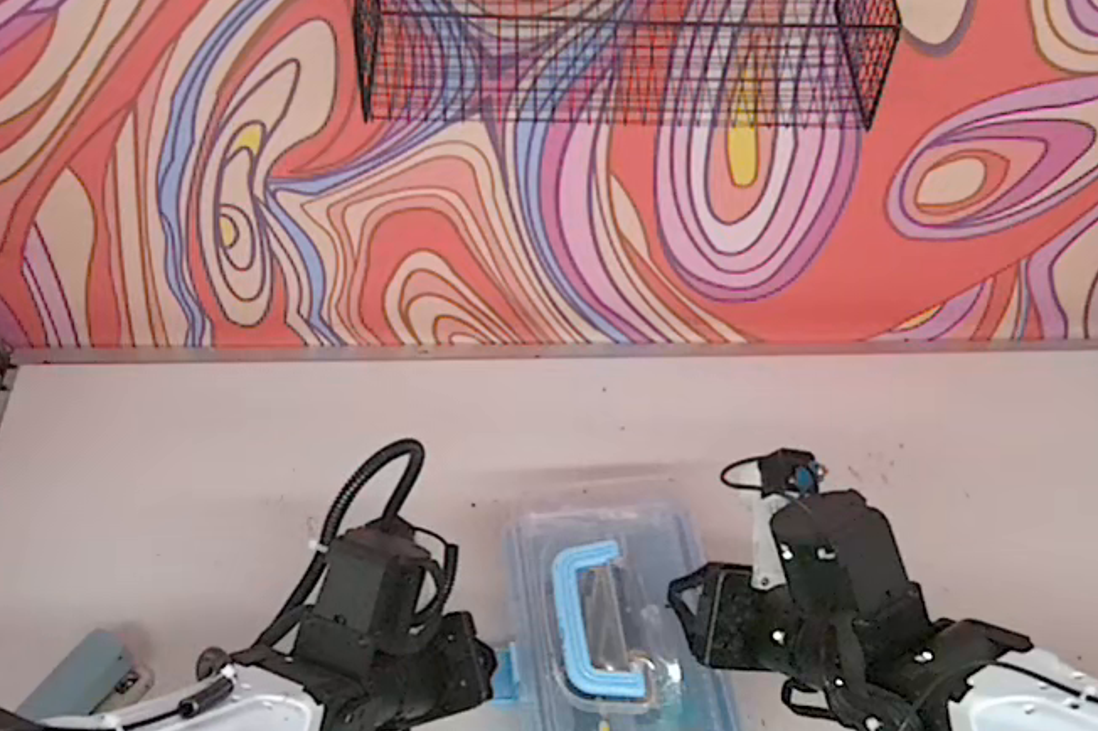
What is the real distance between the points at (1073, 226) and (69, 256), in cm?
96.2
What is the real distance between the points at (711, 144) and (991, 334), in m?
0.389
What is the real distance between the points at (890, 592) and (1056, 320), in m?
0.711
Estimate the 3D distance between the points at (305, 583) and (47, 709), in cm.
28.8
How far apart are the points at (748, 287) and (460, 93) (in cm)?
35.1
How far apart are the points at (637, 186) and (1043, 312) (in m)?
0.459
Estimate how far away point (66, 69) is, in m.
1.042
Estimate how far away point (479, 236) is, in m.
1.183
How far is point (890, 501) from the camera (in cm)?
113.3
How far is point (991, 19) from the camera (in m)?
1.029
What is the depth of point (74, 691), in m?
0.934
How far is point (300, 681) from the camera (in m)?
0.683
